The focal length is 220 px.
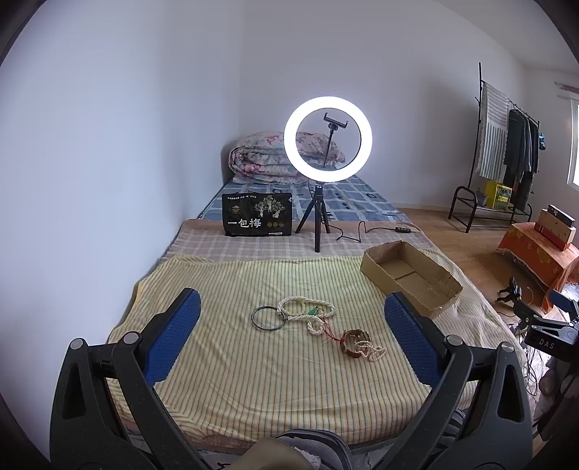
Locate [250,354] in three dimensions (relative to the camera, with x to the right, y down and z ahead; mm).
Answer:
(-72, 229, 355)

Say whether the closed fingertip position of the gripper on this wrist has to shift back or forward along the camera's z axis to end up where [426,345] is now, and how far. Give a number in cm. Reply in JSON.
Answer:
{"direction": "back", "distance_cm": 6.6}

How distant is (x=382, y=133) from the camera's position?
1.74 m

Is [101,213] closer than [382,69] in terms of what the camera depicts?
Yes

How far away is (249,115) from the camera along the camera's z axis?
1648mm

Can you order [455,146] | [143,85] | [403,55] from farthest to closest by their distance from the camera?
[455,146] > [403,55] > [143,85]

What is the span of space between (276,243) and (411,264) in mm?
430

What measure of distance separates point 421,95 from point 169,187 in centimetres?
216.6

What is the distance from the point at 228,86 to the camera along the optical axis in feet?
4.08

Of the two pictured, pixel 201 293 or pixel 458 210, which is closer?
pixel 201 293

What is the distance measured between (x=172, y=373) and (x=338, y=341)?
319mm

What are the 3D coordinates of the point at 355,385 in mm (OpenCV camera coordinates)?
(111, 266, 298)

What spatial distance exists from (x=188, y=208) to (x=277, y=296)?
1.839 feet

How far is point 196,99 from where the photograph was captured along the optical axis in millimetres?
771

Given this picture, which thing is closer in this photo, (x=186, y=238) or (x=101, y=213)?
(x=101, y=213)

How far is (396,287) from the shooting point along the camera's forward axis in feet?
1.49

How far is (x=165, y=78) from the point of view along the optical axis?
487 millimetres

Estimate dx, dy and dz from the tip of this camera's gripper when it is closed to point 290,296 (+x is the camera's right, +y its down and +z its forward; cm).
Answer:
(0.1, 12.3, 37.2)

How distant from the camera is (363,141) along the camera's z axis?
1.927 ft

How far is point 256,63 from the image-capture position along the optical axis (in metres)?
1.45

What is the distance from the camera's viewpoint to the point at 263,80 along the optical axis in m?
1.52

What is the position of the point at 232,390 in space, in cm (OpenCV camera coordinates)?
(-9.5, 26.4, 28.3)

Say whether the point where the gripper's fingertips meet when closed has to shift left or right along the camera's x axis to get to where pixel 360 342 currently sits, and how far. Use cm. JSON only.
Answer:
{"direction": "right", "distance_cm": 13.2}

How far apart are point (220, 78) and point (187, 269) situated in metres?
1.10

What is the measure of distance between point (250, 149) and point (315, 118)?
74.5 cm

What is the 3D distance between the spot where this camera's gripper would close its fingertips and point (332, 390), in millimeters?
291

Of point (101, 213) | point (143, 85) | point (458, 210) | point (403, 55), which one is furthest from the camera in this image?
point (458, 210)
